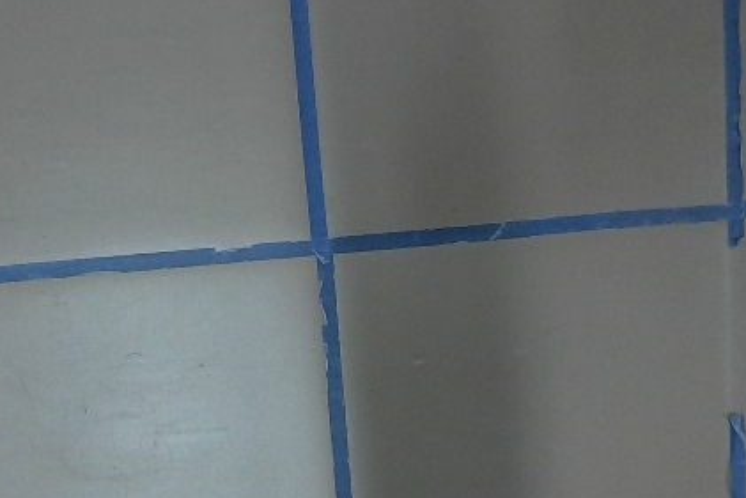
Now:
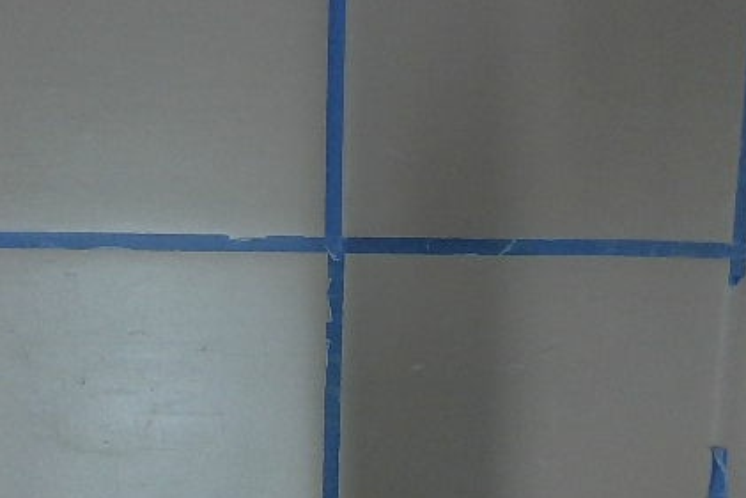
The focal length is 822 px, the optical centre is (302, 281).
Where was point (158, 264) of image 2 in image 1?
[147, 285]
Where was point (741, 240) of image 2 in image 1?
[737, 200]
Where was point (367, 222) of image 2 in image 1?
[352, 220]
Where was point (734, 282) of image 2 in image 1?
[734, 244]
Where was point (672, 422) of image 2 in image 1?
[685, 393]
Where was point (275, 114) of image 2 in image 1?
[248, 121]
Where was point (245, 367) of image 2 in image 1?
[245, 379]
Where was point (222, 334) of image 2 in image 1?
[218, 348]
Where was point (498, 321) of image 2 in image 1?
[496, 308]
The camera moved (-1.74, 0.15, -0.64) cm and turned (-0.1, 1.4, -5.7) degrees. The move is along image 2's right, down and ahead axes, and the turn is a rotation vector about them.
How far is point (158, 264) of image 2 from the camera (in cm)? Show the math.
Same point in image 1: (147, 285)
Lens distortion: small
Without the rotation = (147, 285) rotated by (0.1, -1.4, 5.7) degrees = (127, 267)
Disparity in x = 127 - 158 = -31 px
Pixels from centre = 127 - 302 = -175 px
Depth = (focal length · move right - pixels from centre · move ahead) / disparity = (822 · (-1.74) - (-175) · (-0.64)) / (-31) = (-1430.28 - 112) / (-31) = -1542.28 / (-31) = 49.8 cm
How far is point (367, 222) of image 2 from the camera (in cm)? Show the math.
Same point in image 1: (352, 220)
Lens distortion: small
Without the rotation = (352, 220) rotated by (0.1, -1.4, 5.7) degrees = (338, 223)
Disparity in x = 338 - 367 = -29 px
Pixels from centre = 338 - 302 = 36 px
Depth = (focal length · move right - pixels from centre · move ahead) / disparity = (822 · (-1.74) - 36 · (-0.64)) / (-29) = (-1430.28 - (-23.04)) / (-29) = -1407.24 / (-29) = 48.5 cm
